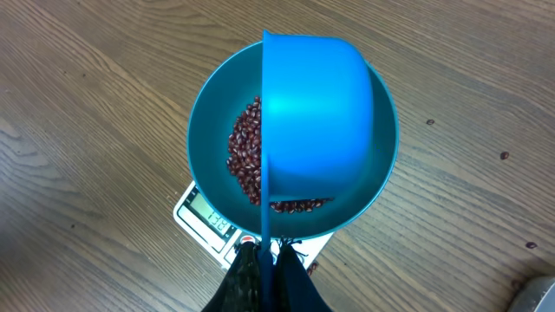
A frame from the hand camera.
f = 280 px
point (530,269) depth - 0.261 metres
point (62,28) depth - 0.426 metres
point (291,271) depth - 0.071 metres
